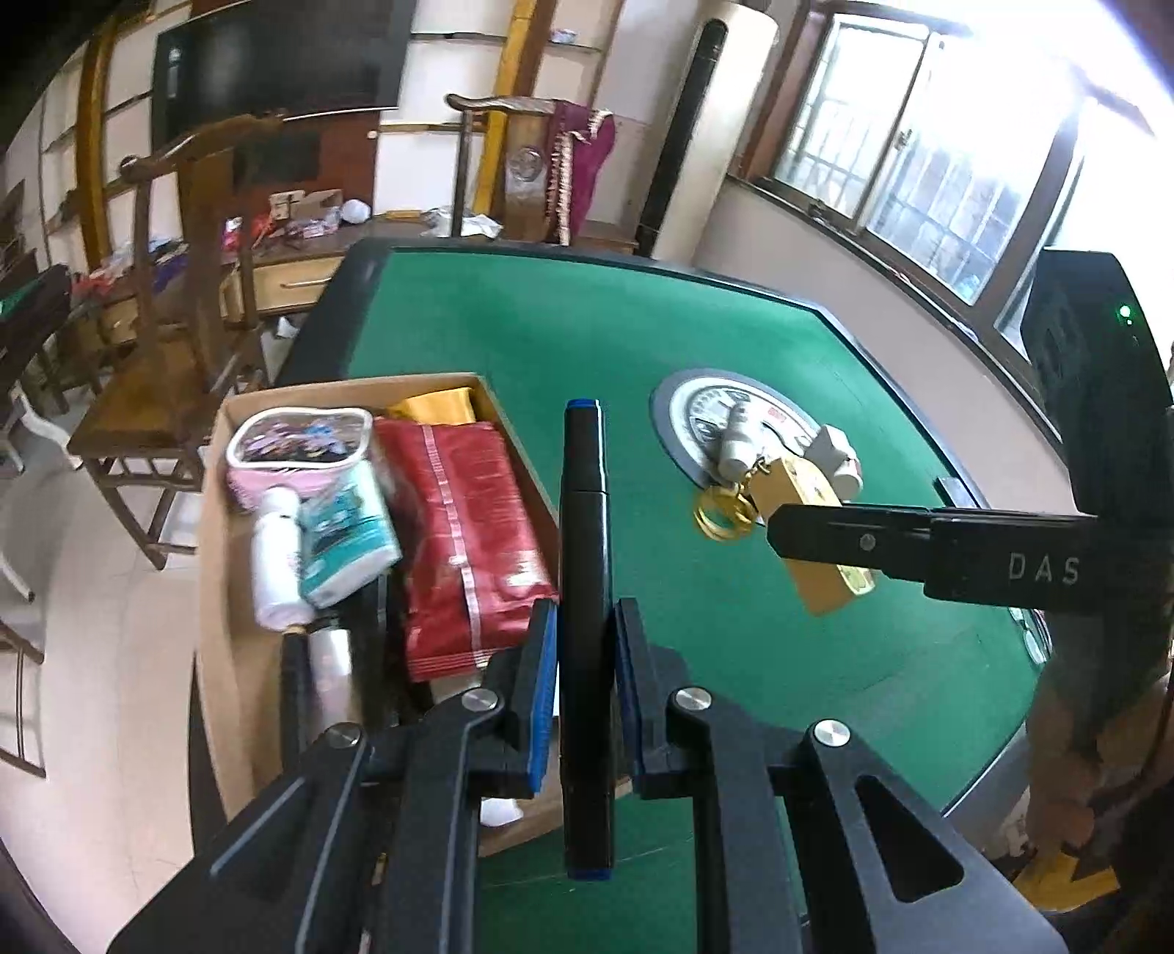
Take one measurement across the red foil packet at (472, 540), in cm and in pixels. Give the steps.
Real span ≈ 6.7 cm
Endpoints: (404, 550), (532, 532)
Span in the image = √((532 − 404)² + (550 − 532)²) = 129 px
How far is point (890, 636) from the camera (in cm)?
30.7
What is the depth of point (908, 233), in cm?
115.2
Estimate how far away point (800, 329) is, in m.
0.692
